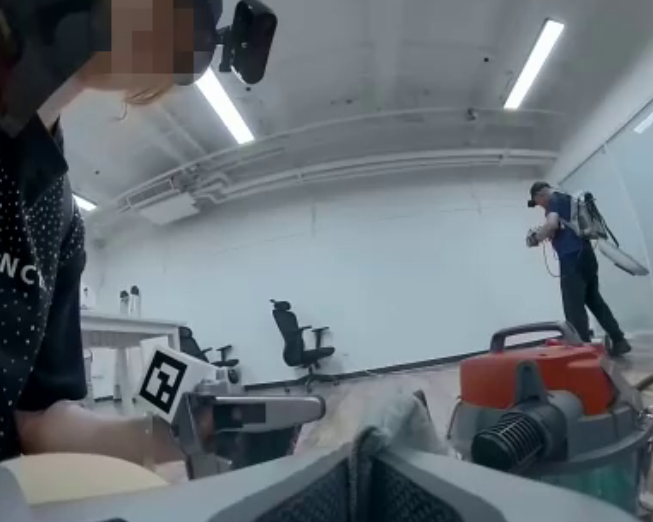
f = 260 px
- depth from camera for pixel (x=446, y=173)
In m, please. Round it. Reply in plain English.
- Measured from the camera, pixel (x=446, y=173) is 3.85 meters away.
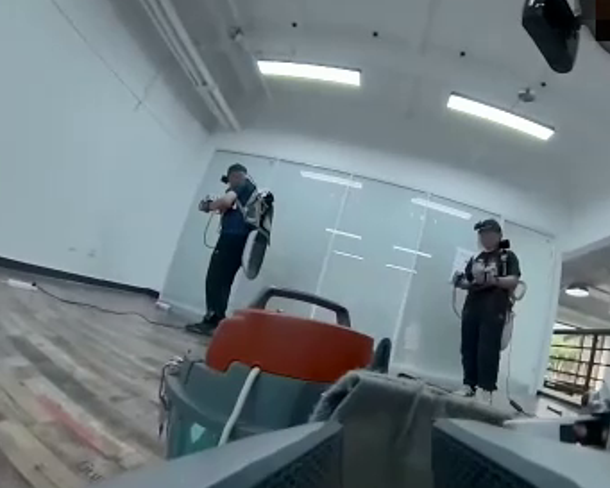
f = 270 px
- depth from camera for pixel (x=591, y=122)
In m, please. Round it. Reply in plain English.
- Measured from the camera, pixel (x=591, y=122) is 2.18 meters away.
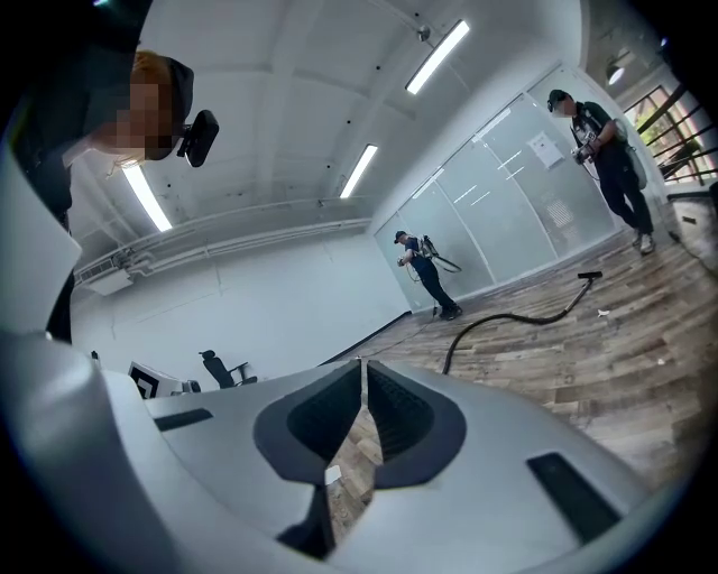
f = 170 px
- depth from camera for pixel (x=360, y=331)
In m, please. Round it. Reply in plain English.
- Measured from the camera, pixel (x=360, y=331) is 3.81 meters away.
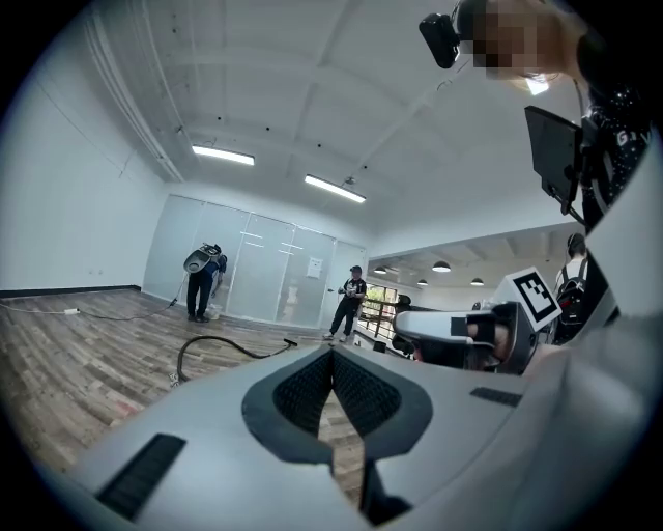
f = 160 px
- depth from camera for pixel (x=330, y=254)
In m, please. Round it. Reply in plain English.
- Measured from the camera, pixel (x=330, y=254) is 4.03 meters away.
